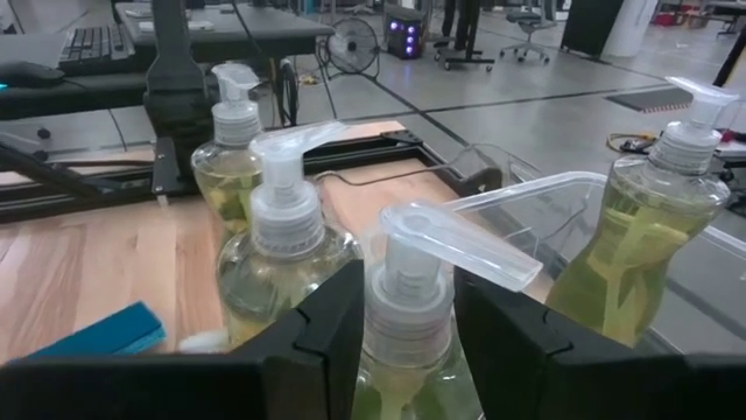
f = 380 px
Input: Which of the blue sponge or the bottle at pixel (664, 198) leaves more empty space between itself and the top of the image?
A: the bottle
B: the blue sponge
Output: B
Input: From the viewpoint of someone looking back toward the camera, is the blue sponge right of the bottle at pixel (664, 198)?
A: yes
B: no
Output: A
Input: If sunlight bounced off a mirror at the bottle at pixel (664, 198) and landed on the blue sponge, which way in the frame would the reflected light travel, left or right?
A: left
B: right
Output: A
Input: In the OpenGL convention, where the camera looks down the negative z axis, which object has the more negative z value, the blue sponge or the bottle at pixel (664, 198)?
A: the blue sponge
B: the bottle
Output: A
